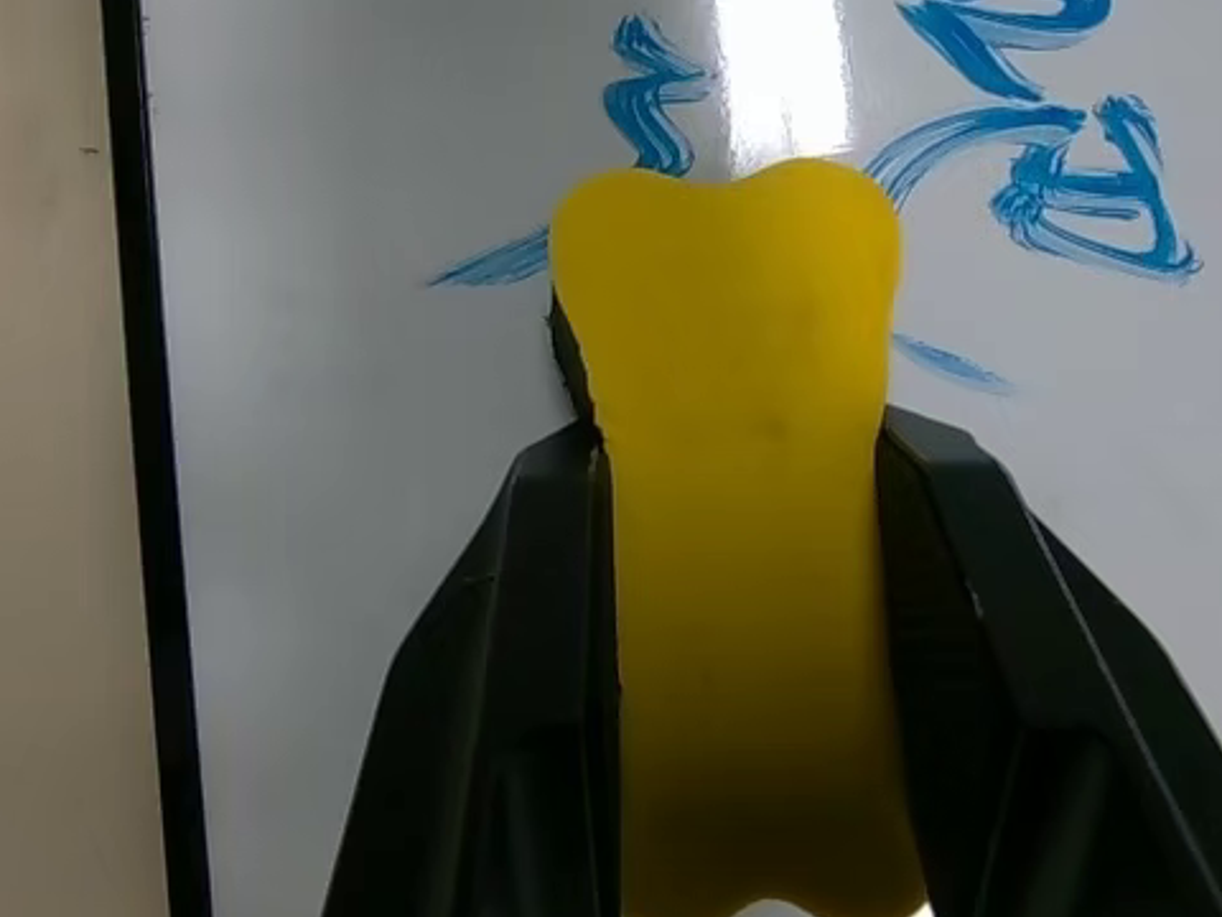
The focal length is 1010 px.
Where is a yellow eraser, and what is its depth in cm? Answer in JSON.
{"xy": [742, 589], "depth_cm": 8.4}
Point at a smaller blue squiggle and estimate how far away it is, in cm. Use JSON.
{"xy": [653, 90], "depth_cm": 11.5}
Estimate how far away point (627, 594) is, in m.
0.084
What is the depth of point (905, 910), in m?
0.077
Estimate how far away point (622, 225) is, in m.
0.091
